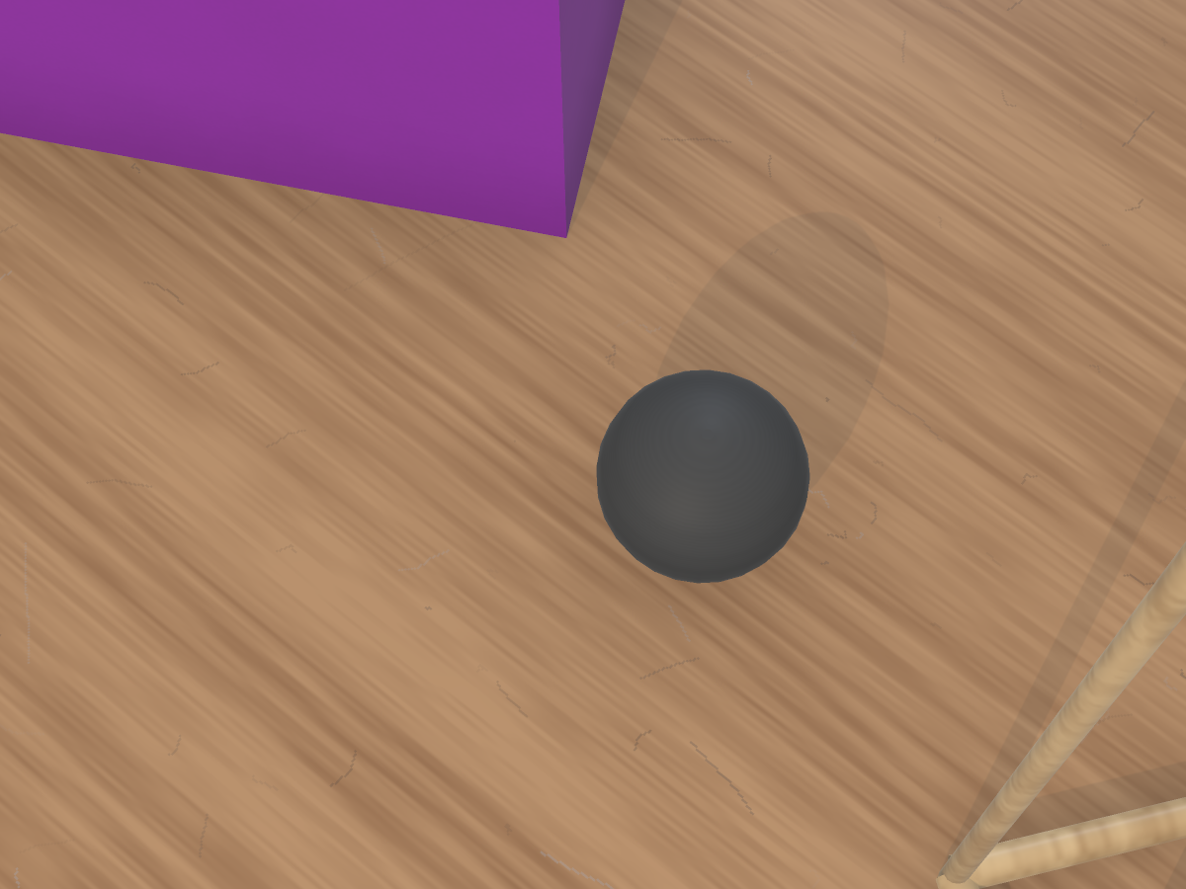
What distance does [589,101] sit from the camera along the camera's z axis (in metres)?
0.428

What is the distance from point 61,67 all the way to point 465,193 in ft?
0.272

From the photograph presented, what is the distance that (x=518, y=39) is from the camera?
1.214 feet

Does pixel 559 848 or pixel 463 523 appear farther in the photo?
pixel 463 523

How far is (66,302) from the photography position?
42.9 cm

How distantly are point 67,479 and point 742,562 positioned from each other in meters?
0.136

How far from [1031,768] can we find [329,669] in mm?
149

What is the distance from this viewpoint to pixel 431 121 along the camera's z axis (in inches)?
15.85

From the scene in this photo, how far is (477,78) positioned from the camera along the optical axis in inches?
15.16

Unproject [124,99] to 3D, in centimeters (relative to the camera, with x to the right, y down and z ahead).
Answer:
(-9.4, -6.9, 42.0)

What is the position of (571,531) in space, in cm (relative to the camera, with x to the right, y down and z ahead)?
(-0.4, 1.7, 41.0)

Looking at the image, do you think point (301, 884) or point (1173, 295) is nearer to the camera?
point (301, 884)

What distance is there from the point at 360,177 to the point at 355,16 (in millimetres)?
59

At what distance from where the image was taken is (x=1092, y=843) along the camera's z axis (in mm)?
378

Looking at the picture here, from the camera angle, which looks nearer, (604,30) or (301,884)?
(301,884)

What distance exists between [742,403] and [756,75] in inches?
3.97

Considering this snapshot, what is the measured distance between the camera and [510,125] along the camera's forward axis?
1.306ft

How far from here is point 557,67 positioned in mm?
376

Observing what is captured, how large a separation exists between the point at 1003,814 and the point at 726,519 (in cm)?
7.7

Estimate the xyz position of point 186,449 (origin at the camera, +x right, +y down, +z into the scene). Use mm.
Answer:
(-81, 1, 417)

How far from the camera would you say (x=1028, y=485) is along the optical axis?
0.413 meters
